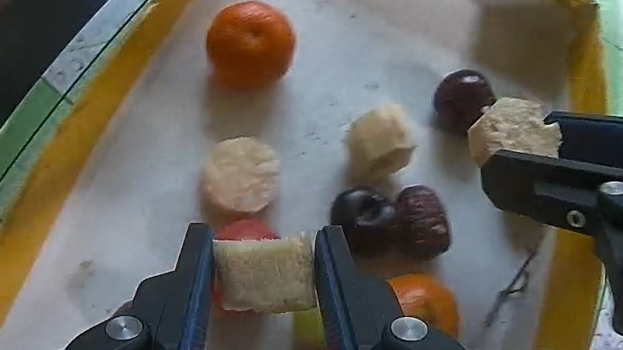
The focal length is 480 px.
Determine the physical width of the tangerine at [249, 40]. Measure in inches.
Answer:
Roughly 1.4 inches.
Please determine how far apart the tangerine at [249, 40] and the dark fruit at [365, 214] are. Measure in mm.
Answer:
Roughly 78 millimetres.
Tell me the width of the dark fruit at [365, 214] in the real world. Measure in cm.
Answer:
Roughly 2.4 centimetres.
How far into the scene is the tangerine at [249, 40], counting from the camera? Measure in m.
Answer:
Roughly 0.181 metres.
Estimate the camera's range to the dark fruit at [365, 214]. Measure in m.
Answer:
Roughly 0.164 metres.
